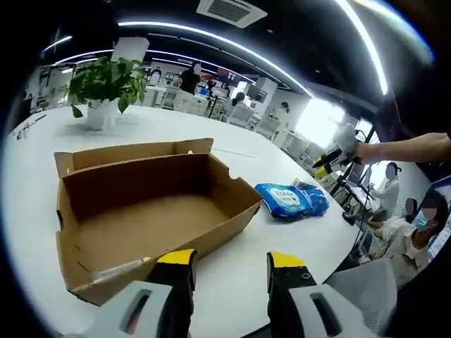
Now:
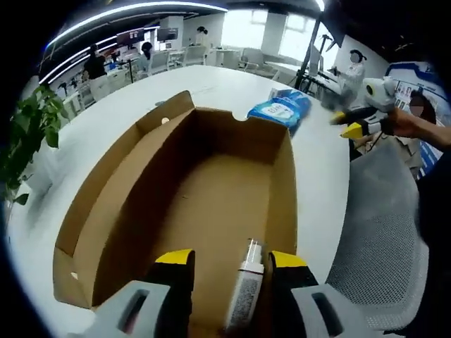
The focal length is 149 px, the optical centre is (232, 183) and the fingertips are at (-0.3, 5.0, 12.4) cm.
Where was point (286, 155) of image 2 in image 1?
[241, 217]
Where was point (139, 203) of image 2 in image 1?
[123, 179]
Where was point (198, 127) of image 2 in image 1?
[204, 169]
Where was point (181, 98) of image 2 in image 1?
[207, 142]
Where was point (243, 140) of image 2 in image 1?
[229, 197]
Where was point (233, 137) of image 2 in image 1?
[225, 192]
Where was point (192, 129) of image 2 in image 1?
[198, 167]
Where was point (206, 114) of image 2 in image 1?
[213, 161]
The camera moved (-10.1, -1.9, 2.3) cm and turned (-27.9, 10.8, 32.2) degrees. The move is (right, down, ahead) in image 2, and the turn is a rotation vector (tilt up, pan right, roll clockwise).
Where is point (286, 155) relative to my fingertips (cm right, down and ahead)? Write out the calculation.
Match in image 1: (241, 217)
Lens distortion: small
With the camera's turn undone = (241, 217) rotated by (27.9, -10.8, -32.2) degrees = (210, 144)
Parallax in x = 210 - 286 = -76 px
Pixels from centre = 210 - 232 = -22 px
Depth = (focal length · move right - pixels from centre · move ahead) / parallax = (149 · (-10.1) - (-22) · 2.3) / (-76) = (-1504.9 - (-50.6)) / (-76) = -1454.3 / (-76) = 19.1 cm
Right of the camera ≈ 7.4 cm
Down from the camera ≈ -3.9 cm
Offset = (right, down, depth) - fingertips = (7.4, -3.9, 19.1) - (-0.3, 5.0, 12.4) = (7.7, -8.9, 6.7) cm
Would closing now pinch that exact spot? no
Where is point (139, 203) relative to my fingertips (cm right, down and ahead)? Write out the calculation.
Match in image 1: (123, 179)
Lens distortion: too large to triangulate
Depth ≈ 13.2 cm
Right of the camera ≈ -9.7 cm
Down from the camera ≈ 2.1 cm
Offset = (right, down, depth) - fingertips = (-9.7, 2.1, 13.2) - (-0.3, 5.0, 12.4) = (-9.4, -2.9, 0.8) cm
Would closing now pinch that exact spot? no
